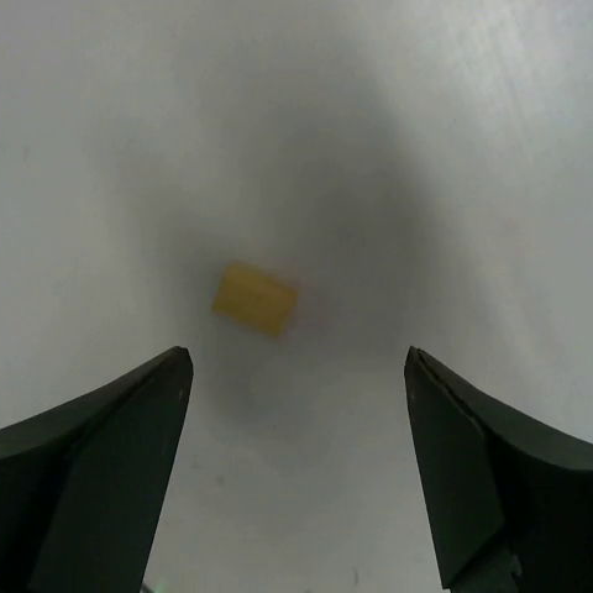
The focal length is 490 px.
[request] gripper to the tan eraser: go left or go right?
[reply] left
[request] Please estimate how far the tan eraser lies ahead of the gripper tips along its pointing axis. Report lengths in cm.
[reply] 4.8 centimeters
